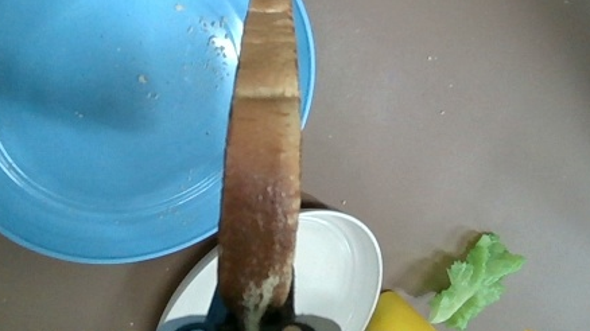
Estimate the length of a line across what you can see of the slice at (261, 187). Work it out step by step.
True size ≈ 1.6 cm
Edge pixels: (224, 184), (299, 190)
Size in pixels = √((299 − 224)² + (190 − 184)²) = 75 px
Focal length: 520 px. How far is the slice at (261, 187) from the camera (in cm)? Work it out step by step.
Depth = focal length × true size ÷ size in pixels = 520 × 1.6 ÷ 75 = 11.1 cm
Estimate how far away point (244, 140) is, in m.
0.12
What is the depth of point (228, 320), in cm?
12.8
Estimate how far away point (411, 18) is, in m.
0.39
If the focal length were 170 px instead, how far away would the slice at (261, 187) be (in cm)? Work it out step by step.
Depth = focal length × true size ÷ size in pixels = 170 × 1.6 ÷ 75 = 3.6 cm
